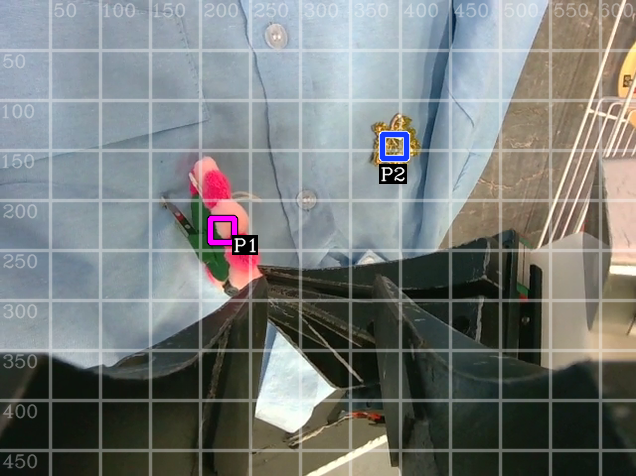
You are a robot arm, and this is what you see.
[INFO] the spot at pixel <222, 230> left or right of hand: Left.
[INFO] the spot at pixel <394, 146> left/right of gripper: Right.
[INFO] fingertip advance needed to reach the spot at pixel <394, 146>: 5 inches.
